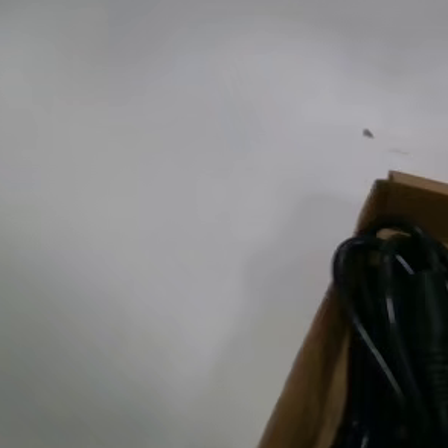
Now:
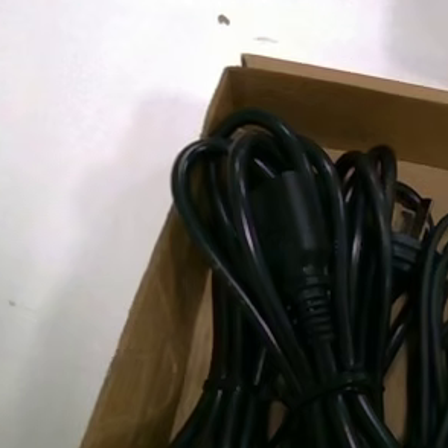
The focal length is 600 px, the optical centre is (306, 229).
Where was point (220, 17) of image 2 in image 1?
[364, 131]
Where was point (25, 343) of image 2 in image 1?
[201, 385]
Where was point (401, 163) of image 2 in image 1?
out of view
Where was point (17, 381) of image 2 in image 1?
[194, 415]
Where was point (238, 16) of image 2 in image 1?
[381, 131]
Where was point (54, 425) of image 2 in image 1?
out of view
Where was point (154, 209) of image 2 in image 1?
[306, 287]
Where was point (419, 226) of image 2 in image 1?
out of view
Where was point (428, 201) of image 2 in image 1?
out of view
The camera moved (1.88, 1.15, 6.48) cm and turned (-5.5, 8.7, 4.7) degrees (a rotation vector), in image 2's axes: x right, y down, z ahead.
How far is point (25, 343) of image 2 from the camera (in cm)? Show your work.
Same point in image 1: (201, 385)
Lens distortion: small
Corrected for the turn = (201, 385) rotated by (5.5, -8.7, -4.7) degrees = (118, 341)
Parallax in x = 118 - 25 = 93 px
Pixels from centre = 118 - 306 = -188 px
Depth = (focal length × move right - pixels from centre × move ahead) / parallax = (600 × 1.88 - (-188) × 6.48) / 93 = (1128 - (-1218.24)) / 93 = 2346.24 / 93 = 25.2 cm
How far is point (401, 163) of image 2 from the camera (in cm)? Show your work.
Same point in image 1: out of view, so can't triangulate
Depth ≈ 27.9 cm
